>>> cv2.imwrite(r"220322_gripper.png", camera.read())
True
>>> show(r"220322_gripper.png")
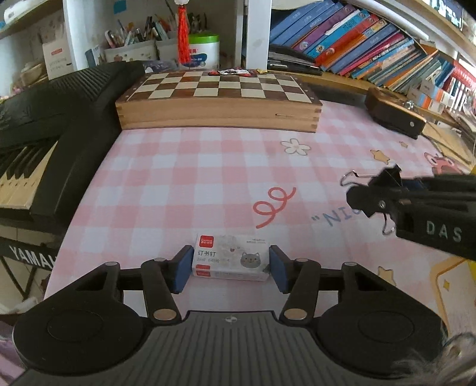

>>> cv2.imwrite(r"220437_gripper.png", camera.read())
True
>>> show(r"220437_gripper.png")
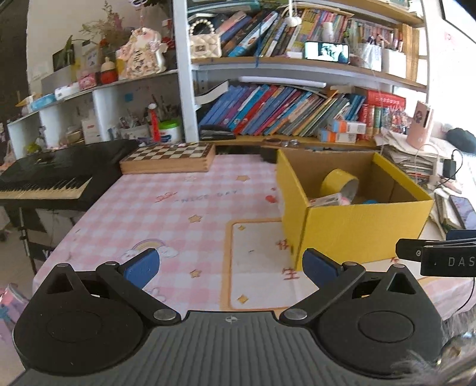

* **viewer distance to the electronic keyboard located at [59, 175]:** 64.9 centimeters
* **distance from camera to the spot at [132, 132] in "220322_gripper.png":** 28.8 centimeters
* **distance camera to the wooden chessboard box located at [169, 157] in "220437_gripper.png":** 63.3 centimeters
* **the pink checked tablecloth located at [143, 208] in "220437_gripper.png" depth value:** 49.1 centimeters
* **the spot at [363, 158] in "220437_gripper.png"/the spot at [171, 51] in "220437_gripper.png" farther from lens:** the spot at [171, 51] in "220437_gripper.png"
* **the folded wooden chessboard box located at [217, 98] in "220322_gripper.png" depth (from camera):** 26.5 centimeters
